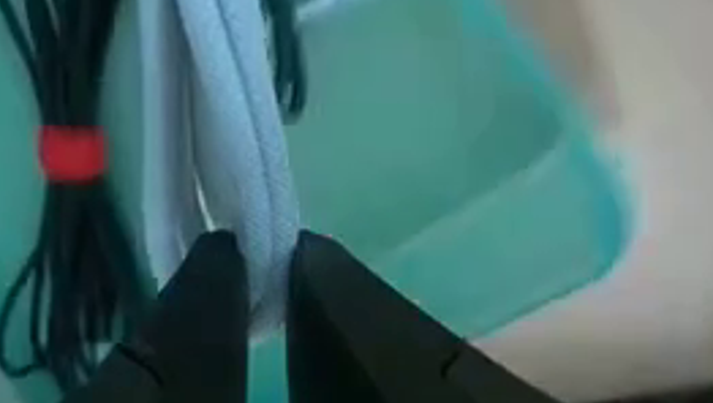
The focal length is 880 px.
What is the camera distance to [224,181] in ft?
0.34

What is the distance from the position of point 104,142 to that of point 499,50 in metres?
0.12

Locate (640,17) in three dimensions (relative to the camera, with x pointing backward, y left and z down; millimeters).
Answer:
(-246, -73, -49)

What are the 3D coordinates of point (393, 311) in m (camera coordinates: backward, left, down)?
(-0.086, -0.003, 0.010)

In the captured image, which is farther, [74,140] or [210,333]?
[74,140]

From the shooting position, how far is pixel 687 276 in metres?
0.27

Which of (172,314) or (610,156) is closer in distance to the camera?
(172,314)

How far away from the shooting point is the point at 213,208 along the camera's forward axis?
10.7 centimetres

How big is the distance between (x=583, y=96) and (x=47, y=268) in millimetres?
177

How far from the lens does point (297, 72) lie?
267 mm

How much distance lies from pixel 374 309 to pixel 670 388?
22.3 centimetres

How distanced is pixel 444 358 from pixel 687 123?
0.20 m

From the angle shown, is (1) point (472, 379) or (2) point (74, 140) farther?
(2) point (74, 140)

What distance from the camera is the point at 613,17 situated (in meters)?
0.25

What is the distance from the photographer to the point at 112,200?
283 millimetres

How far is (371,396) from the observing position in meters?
0.07

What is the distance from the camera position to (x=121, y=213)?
28.7cm

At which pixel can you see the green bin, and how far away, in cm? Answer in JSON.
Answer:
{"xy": [474, 300], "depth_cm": 28.5}
